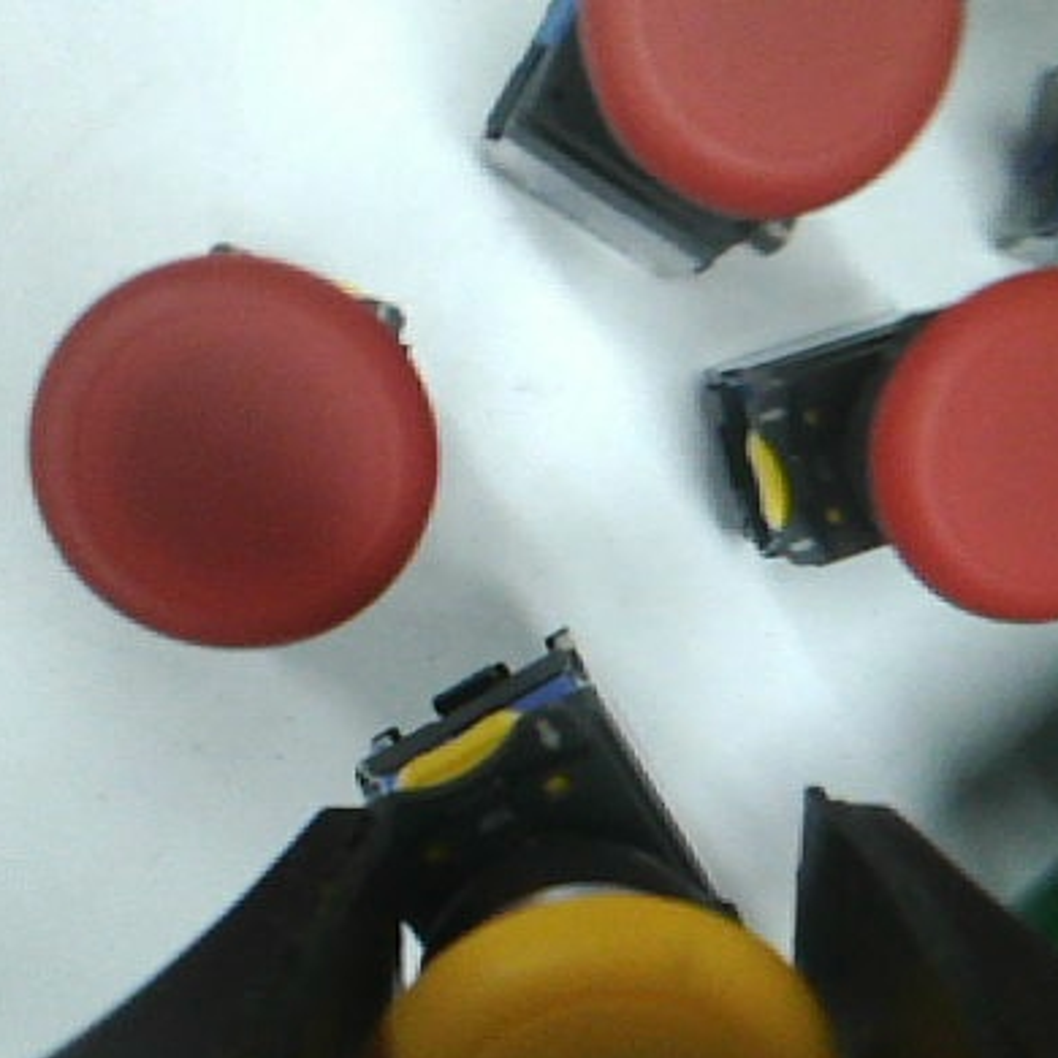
How wide does the hand have to open to take the red cap near (231, 421), in m? Number only.
0.038
please estimate depth for the red button near (763, 107)
In m, please. Number only.
0.131
